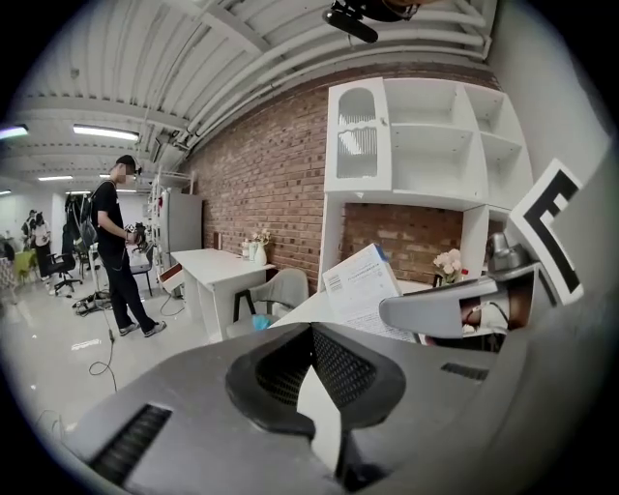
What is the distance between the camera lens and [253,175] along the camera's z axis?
4.442ft

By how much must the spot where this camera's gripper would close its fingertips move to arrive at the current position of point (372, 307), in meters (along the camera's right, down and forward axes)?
(0.059, 0.012, 0.032)

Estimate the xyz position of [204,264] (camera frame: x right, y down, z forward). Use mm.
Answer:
(-918, 157, 1117)

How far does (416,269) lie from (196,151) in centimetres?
377.2

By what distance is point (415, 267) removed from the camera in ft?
2.51

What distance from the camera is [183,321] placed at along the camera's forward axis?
1.25 metres

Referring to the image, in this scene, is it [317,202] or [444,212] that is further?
[317,202]

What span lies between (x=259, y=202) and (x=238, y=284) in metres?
0.79

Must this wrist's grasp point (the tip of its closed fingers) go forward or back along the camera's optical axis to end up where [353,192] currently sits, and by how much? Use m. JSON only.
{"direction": "forward", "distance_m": 0.512}

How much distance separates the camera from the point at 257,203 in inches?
53.20

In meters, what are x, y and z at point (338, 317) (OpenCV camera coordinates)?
(0.035, 0.088, 0.168)

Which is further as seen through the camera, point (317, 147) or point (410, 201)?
point (317, 147)

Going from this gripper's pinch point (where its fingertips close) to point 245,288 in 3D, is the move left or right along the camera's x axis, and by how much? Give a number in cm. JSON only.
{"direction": "left", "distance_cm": 48.6}

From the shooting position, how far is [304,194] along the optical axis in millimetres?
1093

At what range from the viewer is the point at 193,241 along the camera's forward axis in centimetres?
186.0

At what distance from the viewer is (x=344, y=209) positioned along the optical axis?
948mm

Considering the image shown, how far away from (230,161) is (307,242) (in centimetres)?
147.9

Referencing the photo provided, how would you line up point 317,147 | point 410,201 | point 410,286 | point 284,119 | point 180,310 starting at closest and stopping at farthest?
point 410,201
point 410,286
point 317,147
point 284,119
point 180,310

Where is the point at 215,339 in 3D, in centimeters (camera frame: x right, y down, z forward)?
(-85.8, 85.2, 106.3)

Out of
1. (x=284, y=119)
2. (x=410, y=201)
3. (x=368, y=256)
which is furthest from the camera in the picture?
(x=284, y=119)

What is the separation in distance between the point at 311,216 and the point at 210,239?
1.72 m

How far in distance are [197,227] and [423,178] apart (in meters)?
2.63

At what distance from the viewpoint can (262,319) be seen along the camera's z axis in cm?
85.4

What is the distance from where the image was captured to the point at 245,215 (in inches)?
57.55

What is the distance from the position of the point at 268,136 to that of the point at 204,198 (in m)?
1.50

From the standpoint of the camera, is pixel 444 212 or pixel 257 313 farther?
pixel 257 313

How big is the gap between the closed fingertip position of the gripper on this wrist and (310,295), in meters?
1.09
